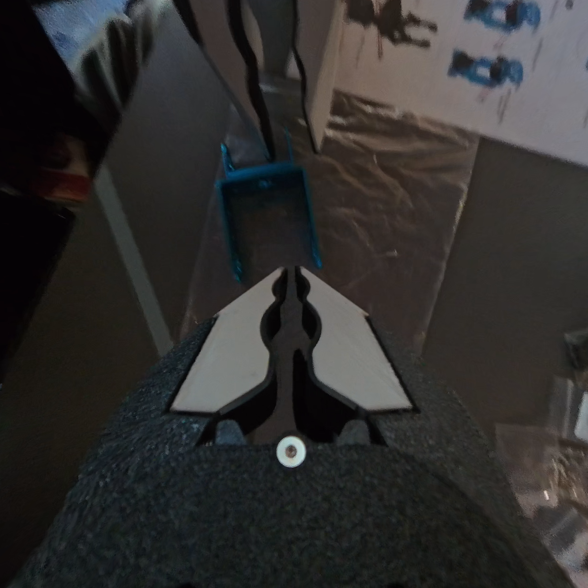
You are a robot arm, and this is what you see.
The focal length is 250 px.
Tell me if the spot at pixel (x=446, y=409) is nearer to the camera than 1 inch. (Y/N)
N
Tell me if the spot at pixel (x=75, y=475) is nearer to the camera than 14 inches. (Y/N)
Y
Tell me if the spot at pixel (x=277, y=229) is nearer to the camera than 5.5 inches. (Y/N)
N
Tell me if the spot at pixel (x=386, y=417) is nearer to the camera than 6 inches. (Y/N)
Y
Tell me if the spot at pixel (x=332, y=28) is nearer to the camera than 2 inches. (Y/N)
N
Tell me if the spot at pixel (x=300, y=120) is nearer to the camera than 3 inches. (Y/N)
N
